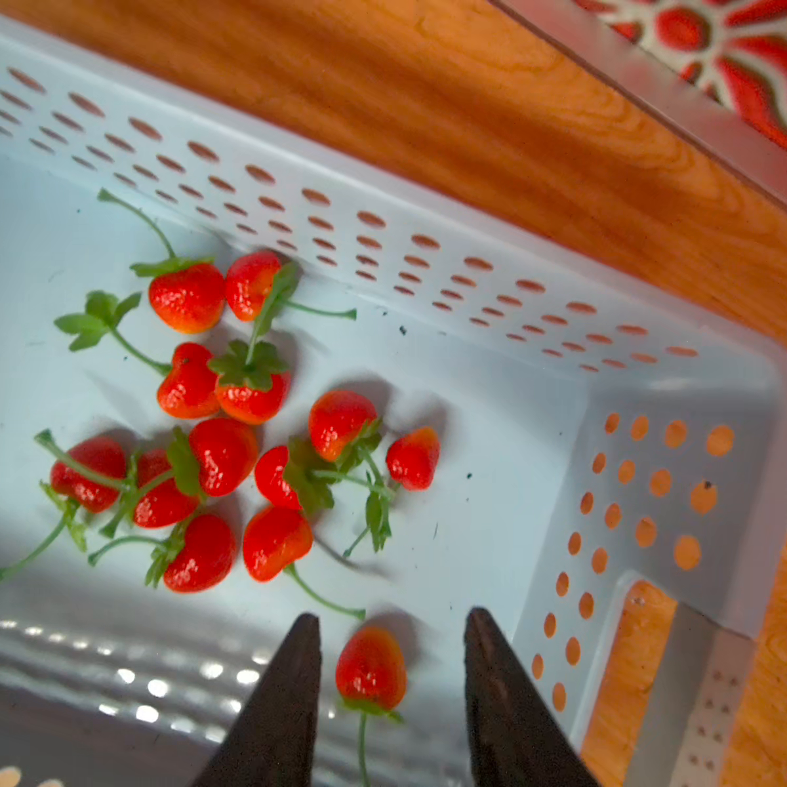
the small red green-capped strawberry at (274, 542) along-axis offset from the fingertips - 6.1 centimeters.
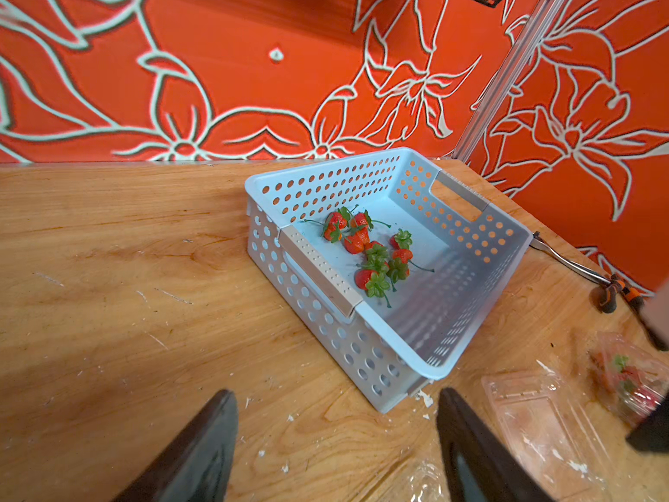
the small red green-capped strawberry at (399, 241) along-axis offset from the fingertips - 27.3 centimeters.
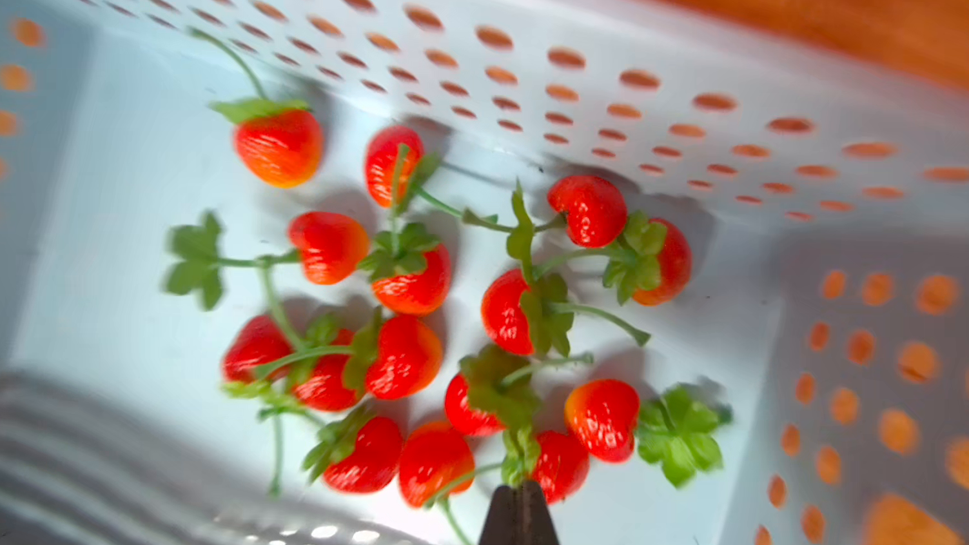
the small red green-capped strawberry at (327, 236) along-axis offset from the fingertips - 7.1 centimeters.
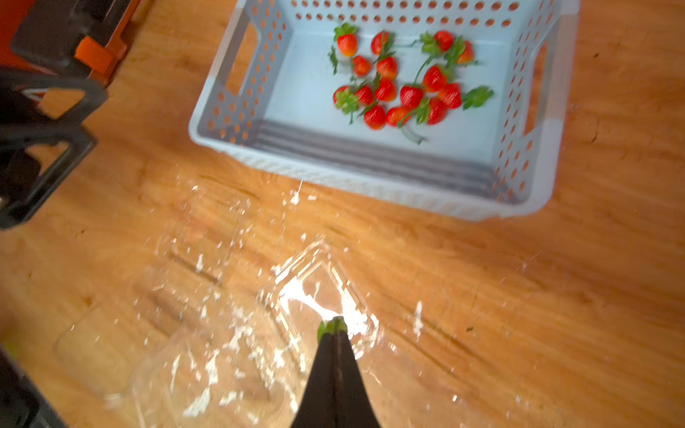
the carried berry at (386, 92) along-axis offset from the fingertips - 23.5 centimeters.
